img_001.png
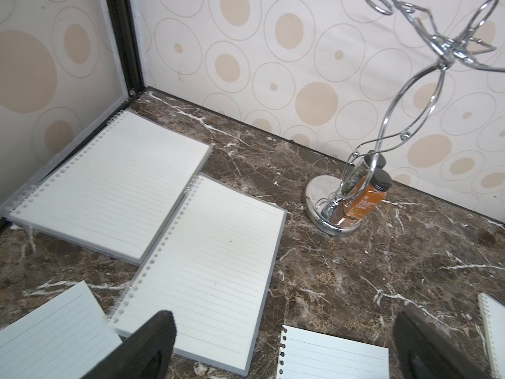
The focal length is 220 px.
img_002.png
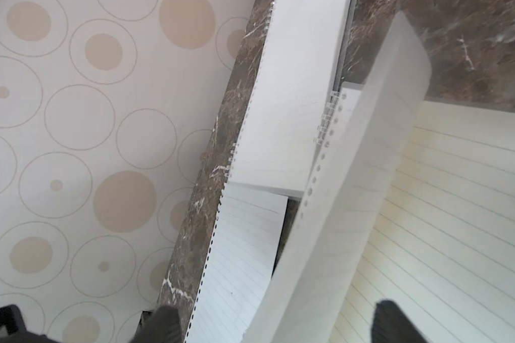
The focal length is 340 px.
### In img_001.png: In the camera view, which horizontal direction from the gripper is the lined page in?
left

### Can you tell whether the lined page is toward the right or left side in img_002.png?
right

